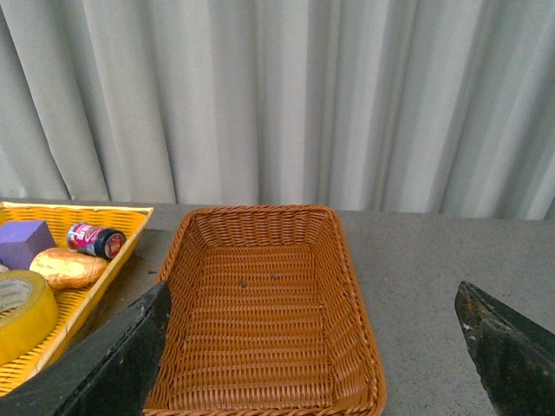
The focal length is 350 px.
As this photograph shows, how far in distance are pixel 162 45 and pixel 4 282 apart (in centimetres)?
42.2

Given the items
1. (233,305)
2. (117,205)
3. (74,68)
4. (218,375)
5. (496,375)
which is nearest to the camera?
(496,375)

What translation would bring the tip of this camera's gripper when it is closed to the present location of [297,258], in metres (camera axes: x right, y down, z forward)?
(0.022, 0.049, 0.433)

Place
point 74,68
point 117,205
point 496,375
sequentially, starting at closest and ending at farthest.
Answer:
1. point 496,375
2. point 74,68
3. point 117,205

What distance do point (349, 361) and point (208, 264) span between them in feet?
0.842

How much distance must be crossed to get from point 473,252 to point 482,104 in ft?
0.868

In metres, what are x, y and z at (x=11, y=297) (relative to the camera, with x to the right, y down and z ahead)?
(-0.341, 0.109, 0.438)

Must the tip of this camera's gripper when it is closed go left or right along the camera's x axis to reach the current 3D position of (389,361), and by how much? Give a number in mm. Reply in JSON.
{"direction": "right", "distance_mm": 119}

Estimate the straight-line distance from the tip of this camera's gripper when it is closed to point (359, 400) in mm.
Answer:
257

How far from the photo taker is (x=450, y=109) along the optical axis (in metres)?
0.585

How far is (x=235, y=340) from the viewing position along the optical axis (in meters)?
0.399

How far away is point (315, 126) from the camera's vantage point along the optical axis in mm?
630

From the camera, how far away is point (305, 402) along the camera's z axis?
336 millimetres

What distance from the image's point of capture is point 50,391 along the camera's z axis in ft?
0.199

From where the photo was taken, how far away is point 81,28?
55.7 cm

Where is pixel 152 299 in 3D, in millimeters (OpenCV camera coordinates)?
(-32, 23, 89)

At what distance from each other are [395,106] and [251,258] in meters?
0.379

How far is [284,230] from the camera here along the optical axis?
559 millimetres

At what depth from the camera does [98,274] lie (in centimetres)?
47.4

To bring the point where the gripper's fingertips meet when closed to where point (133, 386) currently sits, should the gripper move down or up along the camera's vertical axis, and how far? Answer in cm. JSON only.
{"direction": "down", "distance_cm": 2.0}

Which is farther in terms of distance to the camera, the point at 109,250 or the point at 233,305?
the point at 109,250

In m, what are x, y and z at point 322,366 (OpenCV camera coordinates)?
(0.048, 0.166, 0.371)

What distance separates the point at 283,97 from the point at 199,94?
14.3cm

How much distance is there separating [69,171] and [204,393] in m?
0.532

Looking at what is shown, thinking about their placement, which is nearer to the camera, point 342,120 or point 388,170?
point 342,120

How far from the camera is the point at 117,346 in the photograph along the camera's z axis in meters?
0.075

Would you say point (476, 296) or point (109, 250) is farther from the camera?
point (109, 250)
